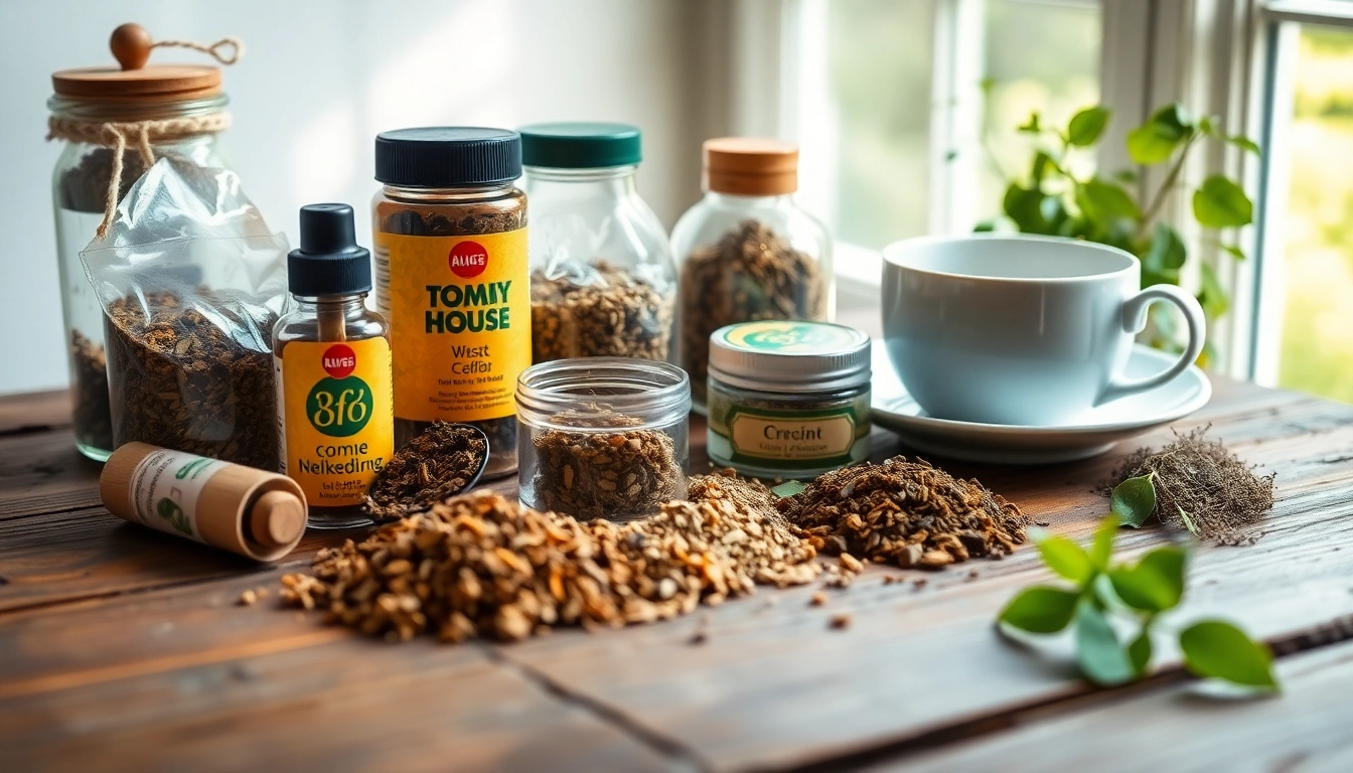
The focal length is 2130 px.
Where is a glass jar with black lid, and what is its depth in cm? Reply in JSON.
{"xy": [453, 281], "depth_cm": 80.8}
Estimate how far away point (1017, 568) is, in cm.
74.2
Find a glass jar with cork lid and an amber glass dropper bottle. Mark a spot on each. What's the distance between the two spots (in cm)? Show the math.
Glass jar with cork lid: at (109, 171), depth ≈ 84.3 cm
Amber glass dropper bottle: at (331, 372), depth ≈ 77.0 cm
Difference in the image plane ≈ 12.9 cm
Depth difference = 84.3 - 77.0 = 7.3 cm
Distance = √(difference in the image plane² + depth difference²) = √(12.9² + 7.3²) = 14.8 cm
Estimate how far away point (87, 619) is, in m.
0.71
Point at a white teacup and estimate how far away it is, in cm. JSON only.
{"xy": [1019, 326], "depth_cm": 82.4}
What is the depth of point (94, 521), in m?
0.80
